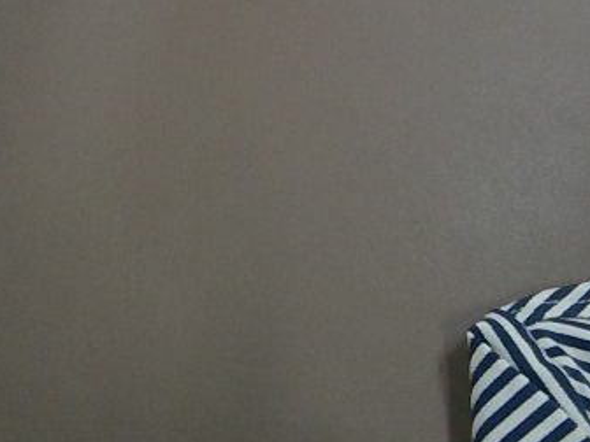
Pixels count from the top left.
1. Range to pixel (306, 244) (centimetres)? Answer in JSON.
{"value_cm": 24.5}
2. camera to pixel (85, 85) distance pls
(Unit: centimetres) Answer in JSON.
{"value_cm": 25.8}
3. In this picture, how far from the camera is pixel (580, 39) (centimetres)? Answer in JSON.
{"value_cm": 30.5}
